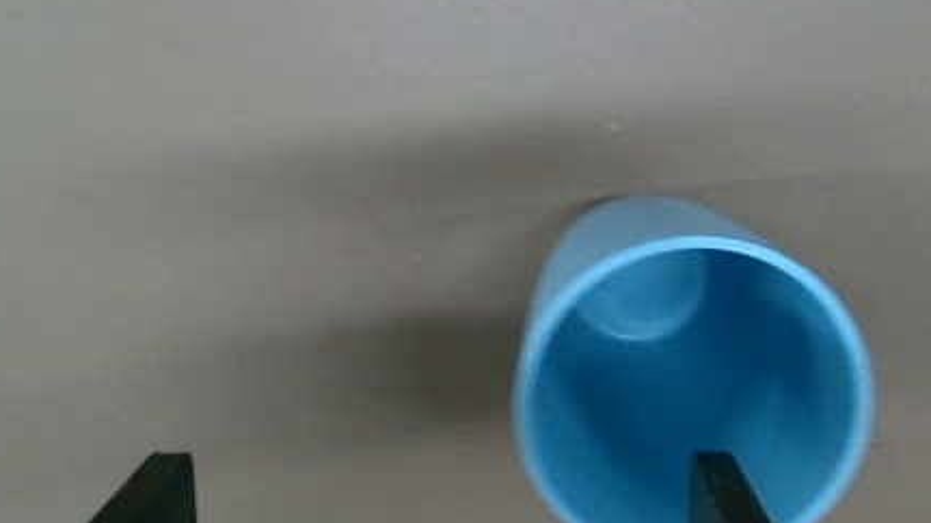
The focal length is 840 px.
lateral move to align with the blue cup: 7.2 centimeters to the right.
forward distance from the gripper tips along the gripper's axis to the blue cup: 11.9 centimeters.
